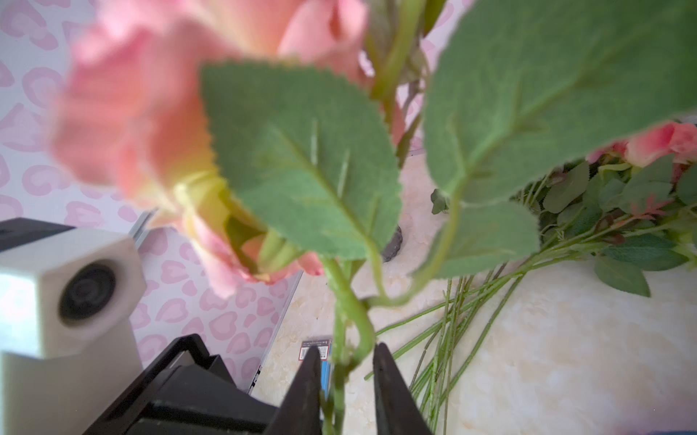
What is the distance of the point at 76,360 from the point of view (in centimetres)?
9.0

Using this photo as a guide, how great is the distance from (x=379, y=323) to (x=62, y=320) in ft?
1.508

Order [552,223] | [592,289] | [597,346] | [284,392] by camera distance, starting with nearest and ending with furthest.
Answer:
[597,346], [592,289], [552,223], [284,392]

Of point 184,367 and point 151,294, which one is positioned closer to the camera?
point 184,367

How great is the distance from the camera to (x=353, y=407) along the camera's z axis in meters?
0.432

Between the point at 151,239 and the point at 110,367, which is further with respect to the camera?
the point at 151,239

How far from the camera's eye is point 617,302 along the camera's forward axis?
0.282 meters

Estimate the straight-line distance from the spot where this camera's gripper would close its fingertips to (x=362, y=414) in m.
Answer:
0.416

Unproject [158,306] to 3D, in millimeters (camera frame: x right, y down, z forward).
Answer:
(-446, 194, 577)

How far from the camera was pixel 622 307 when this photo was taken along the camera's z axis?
278 millimetres

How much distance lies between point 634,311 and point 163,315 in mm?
830

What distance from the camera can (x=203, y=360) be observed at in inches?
5.91

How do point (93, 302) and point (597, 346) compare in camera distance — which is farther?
point (597, 346)

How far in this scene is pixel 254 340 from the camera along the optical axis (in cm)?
72.5

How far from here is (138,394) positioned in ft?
0.382

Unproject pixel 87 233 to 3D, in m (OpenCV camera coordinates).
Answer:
(-0.091, 0.005, 0.086)

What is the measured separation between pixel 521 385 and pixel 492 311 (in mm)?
88

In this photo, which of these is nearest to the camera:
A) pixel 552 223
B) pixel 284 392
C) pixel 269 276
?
pixel 269 276

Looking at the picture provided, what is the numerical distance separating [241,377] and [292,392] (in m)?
0.789

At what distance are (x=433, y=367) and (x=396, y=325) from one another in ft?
0.297

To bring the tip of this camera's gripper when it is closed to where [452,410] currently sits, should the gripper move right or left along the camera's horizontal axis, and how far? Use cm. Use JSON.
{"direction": "right", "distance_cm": 14.7}

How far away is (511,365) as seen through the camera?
318 mm

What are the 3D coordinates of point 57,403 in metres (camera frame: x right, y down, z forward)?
(-0.102, 0.061, 0.085)

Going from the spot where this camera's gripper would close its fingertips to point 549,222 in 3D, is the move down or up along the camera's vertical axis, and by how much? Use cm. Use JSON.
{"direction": "up", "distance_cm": 4.6}

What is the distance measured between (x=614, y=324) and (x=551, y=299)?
5.8cm

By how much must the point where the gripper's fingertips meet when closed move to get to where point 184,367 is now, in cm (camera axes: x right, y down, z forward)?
(-7.7, 1.7, 2.3)

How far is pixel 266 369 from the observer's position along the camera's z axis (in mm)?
629
